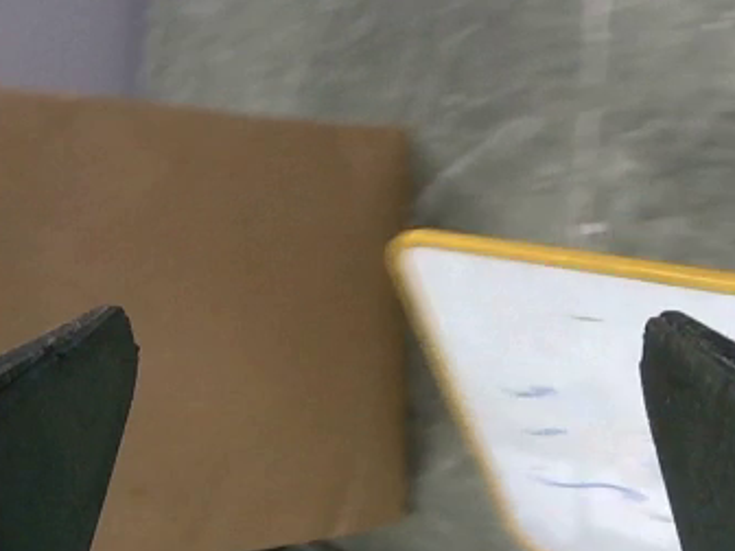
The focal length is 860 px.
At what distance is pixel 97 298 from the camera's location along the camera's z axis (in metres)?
0.40

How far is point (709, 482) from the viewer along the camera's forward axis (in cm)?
11.8

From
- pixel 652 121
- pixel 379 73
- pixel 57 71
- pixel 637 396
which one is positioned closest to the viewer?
pixel 637 396

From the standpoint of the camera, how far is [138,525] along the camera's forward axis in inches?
16.97

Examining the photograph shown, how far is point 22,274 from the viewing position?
377 mm

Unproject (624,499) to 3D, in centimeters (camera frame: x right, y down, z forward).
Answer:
(11.2, 9.7, 37.4)

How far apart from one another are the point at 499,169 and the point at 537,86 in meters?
0.05

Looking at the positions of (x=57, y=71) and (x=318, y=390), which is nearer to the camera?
(x=318, y=390)

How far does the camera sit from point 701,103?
408 mm

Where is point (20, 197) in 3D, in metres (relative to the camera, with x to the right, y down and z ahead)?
(-0.149, -0.034, 0.377)

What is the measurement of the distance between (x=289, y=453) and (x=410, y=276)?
16.5 cm

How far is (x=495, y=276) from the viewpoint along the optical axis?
337 millimetres

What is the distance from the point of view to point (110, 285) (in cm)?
40.6

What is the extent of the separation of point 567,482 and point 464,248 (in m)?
0.13

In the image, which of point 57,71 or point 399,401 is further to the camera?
point 57,71

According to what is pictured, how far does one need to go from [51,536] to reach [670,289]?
21.6 cm

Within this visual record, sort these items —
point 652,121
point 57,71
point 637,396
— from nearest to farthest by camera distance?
point 637,396 < point 652,121 < point 57,71

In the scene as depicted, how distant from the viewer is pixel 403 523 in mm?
578

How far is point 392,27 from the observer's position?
0.56 metres

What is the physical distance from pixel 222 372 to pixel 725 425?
0.36m

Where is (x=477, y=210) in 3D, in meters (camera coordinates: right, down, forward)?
(0.067, -0.039, 0.518)

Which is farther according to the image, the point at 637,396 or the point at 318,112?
the point at 318,112

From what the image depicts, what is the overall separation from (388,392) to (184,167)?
198 mm
